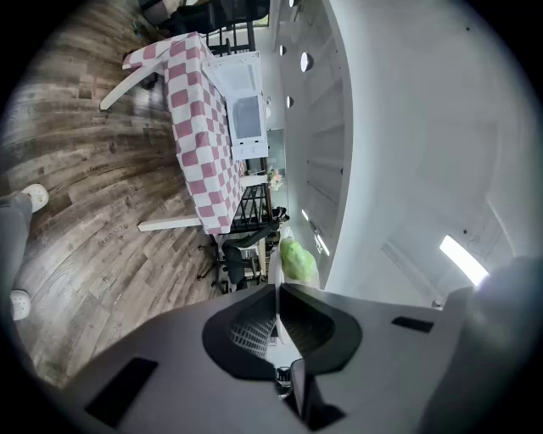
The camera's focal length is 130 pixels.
I want to know how far the spot at (228, 260) is from the camera. Roughly 1.51 m.
how far apart the spot at (357, 158) and the spot at (249, 271) Roughly 2.46 m.
Of the spot at (249, 271) and the spot at (281, 160), which is a longer way from the camera? The spot at (281, 160).
What's the range from the camera to the spot at (261, 247)? Roughly 2.28 m.
How far into the scene is the spot at (286, 193), counting from the camera? Roughly 6.55 m.
